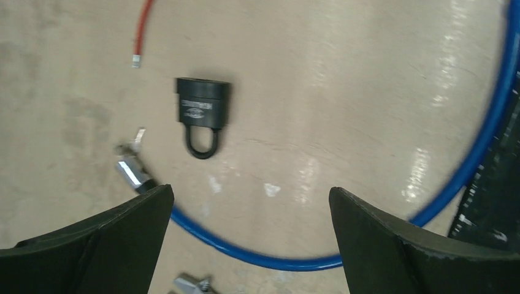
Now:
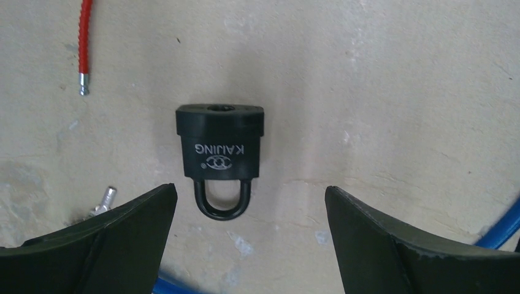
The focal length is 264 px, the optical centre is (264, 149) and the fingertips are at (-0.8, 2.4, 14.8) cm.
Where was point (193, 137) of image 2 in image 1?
[182, 95]
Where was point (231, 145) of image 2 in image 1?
[204, 103]
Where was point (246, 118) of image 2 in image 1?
[214, 85]
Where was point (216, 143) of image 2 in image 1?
[195, 100]
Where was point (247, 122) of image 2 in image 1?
[214, 88]
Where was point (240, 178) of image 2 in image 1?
[209, 127]
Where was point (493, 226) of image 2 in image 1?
[420, 210]
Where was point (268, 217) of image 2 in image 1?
[232, 165]
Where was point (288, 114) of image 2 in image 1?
[249, 91]
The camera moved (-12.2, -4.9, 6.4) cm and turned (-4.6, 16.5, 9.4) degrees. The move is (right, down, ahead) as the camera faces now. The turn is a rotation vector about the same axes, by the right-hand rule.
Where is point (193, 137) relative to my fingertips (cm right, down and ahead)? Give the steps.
In image 1: (182, 95)
Lens distortion: small
Without the rotation = (182, 95) rotated by (4.6, -16.5, -9.4) degrees = (73, 86)
Parallax in x = 73 - 193 = -120 px
Pixels from centre = 73 - 264 = -191 px
Depth = (focal length × move right - pixels from centre × move ahead) / parallax = (264 × (-12.2) - (-191) × 6.4) / (-120) = (-3220.8 - (-1222.4)) / (-120) = -1998.4 / (-120) = 16.7 cm
Right of the camera = (x - centre x) × depth / focal length = (193 - 264) × 16.7 / 264 = -4.5 cm
Down from the camera = (y - centre y) × depth / focal length = (137 - 149) × 16.7 / 264 = -0.8 cm
From the fingertips = (right, down, depth) - fingertips = (-4.5, -0.8, 16.7) - (-0.8, 2.4, 14.8) = (-3.7, -3.2, 1.9) cm
If I closed now, would that point be between the fingertips? no
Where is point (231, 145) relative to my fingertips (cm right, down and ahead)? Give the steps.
In image 1: (204, 103)
Lens distortion: small
Without the rotation = (204, 103) rotated by (4.6, -16.5, -9.4) degrees = (104, 92)
Parallax in x = 104 - 231 = -127 px
Pixels from centre = 104 - 264 = -160 px
Depth = (focal length × move right - pixels from centre × move ahead) / parallax = (264 × (-12.2) - (-160) × 6.4) / (-127) = (-3220.8 - (-1024)) / (-127) = -2196.8 / (-127) = 17.3 cm
Right of the camera = (x - centre x) × depth / focal length = (231 - 264) × 17.3 / 264 = -2.2 cm
Down from the camera = (y - centre y) × depth / focal length = (145 - 149) × 17.3 / 264 = -0.3 cm
From the fingertips = (right, down, depth) - fingertips = (-2.2, -0.3, 17.3) - (-0.8, 2.4, 14.8) = (-1.4, -2.7, 2.5) cm
If I closed now, would that point be between the fingertips? no
